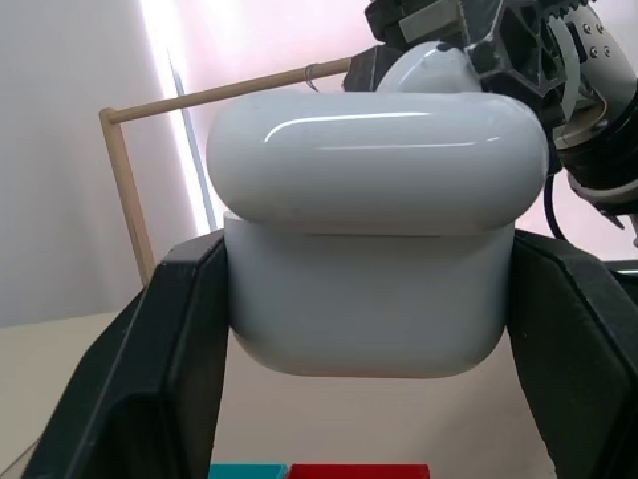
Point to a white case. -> (372, 250)
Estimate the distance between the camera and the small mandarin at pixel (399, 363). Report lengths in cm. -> not in view
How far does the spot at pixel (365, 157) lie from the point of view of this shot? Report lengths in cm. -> 7.4
